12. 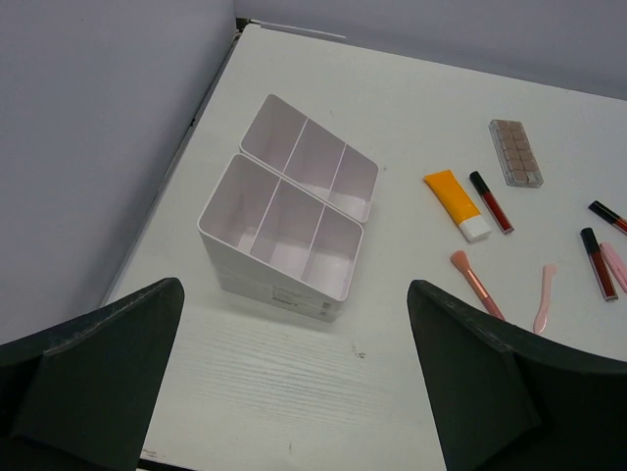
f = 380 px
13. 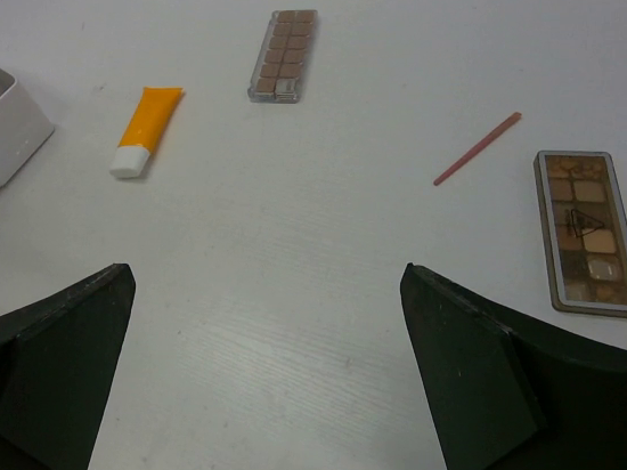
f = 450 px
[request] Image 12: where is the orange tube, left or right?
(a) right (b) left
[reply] a
